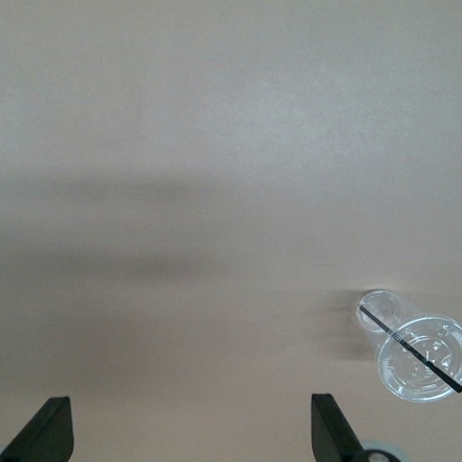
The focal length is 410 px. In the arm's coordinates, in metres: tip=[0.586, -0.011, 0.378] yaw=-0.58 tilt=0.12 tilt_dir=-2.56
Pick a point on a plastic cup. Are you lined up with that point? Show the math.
Plastic cup: pixel (437, 336)
Going straight down, the gripper lands at: (221, 232)
Offset right in the picture ≈ 0.223 m
Offset up in the picture ≈ -0.083 m
Picture right, in the arm's axes = (cos(yaw), sin(yaw)) = (cos(-0.58), sin(-0.58)) = (0.836, -0.548)
Picture up, in the arm's axes = (-sin(yaw), cos(yaw)) = (0.548, 0.836)
Move = offset right * picture right + offset up * picture up = 0.223 * (0.836, -0.548) + (-0.083) * (0.548, 0.836) = (0.141, -0.192) m
Goal = tip + move = (0.586, -0.011) + (0.141, -0.192) = (0.727, -0.203) m
Distance to move = sqrt(0.141^2 + (-0.192)^2) = 0.238 m
Lined up (within 0.02 m)? 0.238 >= 0.02, so no
